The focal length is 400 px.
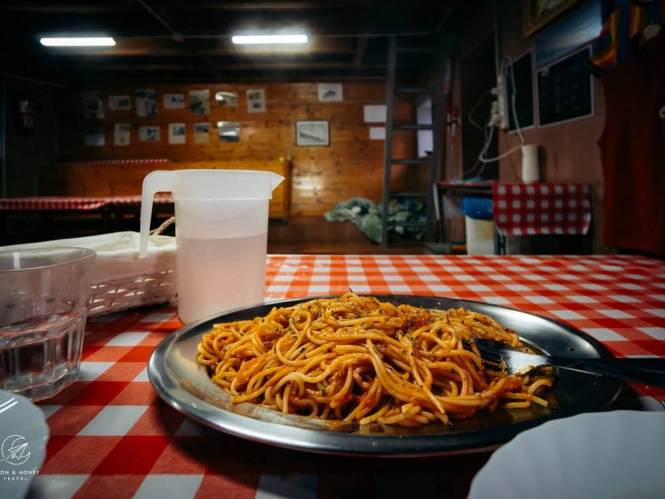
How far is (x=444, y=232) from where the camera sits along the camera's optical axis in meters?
4.79

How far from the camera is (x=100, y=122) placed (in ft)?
26.1

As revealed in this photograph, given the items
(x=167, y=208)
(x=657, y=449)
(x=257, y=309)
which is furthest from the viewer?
(x=167, y=208)

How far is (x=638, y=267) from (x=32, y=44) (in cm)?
800

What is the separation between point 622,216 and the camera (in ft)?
7.48

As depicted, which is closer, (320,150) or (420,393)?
(420,393)

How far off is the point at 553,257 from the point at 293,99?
713cm

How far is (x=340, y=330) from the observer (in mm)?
607

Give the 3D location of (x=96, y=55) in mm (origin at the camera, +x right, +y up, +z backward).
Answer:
(-3828, 3165, -6608)

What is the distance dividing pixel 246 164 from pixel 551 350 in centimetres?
675

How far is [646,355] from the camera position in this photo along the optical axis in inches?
24.1

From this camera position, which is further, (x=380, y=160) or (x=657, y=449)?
(x=380, y=160)

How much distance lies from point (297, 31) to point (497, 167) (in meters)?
3.19

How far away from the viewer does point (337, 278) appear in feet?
3.86

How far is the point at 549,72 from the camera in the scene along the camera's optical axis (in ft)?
10.3

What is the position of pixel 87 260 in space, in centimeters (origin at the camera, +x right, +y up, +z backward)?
(-33, -1, -55)

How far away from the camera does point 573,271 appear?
1.23 meters

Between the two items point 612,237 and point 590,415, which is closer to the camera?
point 590,415

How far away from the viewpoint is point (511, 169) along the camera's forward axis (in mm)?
4106

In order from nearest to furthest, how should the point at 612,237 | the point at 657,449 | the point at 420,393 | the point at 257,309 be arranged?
the point at 657,449 < the point at 420,393 < the point at 257,309 < the point at 612,237

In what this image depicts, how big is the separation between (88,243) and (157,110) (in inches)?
312

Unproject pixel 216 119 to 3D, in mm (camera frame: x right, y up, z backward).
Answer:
(-2258, 2533, -7811)

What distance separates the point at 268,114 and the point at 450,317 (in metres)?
7.76
